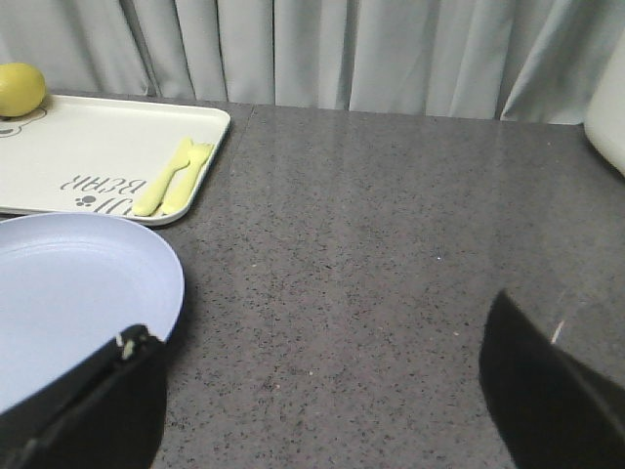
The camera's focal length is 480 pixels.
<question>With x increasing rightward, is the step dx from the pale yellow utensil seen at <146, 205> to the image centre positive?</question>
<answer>yes</answer>
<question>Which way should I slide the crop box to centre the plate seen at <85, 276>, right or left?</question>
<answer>left</answer>
